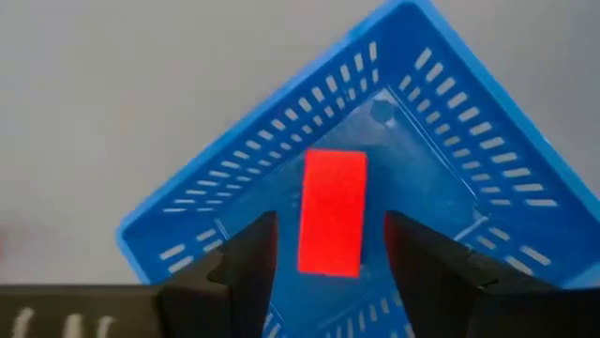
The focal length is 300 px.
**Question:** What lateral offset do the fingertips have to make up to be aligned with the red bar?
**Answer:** Right by 0.4cm

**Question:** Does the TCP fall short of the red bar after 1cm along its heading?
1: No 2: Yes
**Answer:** 2

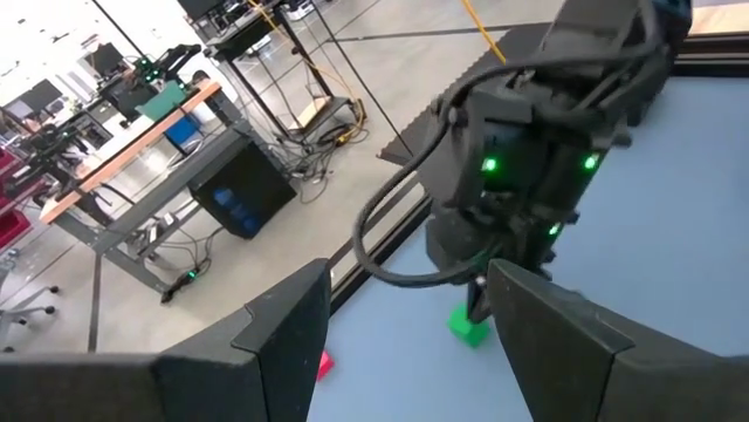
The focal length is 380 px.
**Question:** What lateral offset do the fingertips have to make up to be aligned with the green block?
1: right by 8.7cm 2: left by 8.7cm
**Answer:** 1

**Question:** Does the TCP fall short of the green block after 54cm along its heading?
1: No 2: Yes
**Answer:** 1

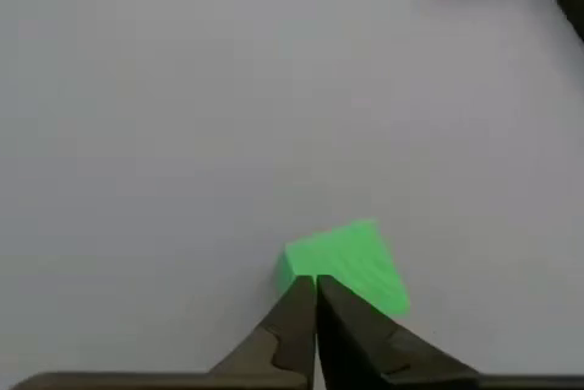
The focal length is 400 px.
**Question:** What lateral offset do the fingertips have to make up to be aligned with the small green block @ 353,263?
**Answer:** Right by 1.6cm

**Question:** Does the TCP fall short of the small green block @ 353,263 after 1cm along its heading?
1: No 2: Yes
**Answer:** 2

